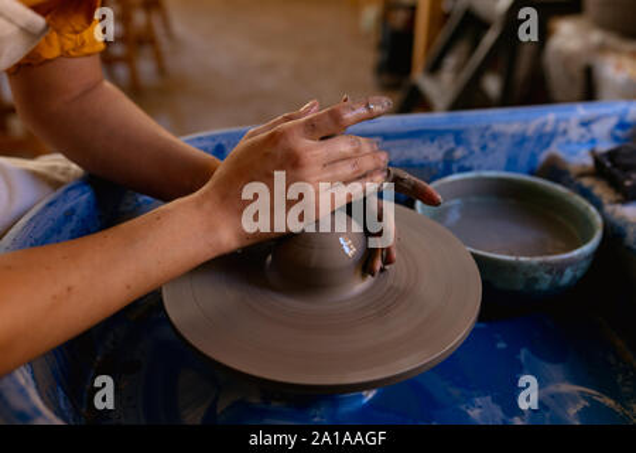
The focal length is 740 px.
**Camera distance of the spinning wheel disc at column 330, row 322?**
It's roughly 65.2 centimeters from the lens.

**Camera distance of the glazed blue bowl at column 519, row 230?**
It's roughly 88.4 centimeters from the lens.

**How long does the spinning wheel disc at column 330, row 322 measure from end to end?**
I'd put the spinning wheel disc at column 330, row 322 at 26.8 centimeters.

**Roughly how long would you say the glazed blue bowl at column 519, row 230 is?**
About 21.0 centimeters.

